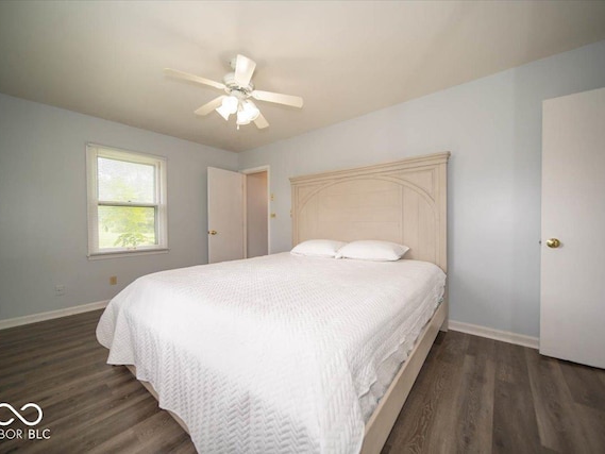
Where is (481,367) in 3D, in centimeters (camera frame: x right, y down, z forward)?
(129, 101, 168)

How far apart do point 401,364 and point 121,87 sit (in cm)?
326

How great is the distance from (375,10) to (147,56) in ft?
5.73

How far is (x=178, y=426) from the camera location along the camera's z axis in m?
1.25

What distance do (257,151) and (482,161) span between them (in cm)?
325

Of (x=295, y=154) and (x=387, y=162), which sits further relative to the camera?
(x=295, y=154)

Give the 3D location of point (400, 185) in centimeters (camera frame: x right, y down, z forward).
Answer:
(107, -45, 256)

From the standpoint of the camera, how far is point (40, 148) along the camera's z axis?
105 inches

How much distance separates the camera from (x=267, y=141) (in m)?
3.89

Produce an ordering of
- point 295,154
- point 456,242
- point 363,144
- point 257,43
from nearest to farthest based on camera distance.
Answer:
point 257,43 < point 456,242 < point 363,144 < point 295,154

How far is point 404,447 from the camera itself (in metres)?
1.10

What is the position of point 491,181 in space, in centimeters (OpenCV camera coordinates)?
(172, -41, 212)

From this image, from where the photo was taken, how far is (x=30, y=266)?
261 cm

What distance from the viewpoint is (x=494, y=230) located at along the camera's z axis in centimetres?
211

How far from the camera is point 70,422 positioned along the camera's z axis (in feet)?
4.20

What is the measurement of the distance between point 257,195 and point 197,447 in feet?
13.9

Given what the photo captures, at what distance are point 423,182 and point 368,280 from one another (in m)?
1.42

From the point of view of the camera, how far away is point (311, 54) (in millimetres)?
1865

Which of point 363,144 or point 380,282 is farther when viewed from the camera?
point 363,144

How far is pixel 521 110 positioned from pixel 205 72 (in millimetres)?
2732

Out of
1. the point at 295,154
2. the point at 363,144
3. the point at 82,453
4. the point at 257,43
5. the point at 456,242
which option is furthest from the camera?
the point at 295,154

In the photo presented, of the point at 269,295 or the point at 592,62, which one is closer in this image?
the point at 269,295

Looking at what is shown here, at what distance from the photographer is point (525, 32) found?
5.33 feet
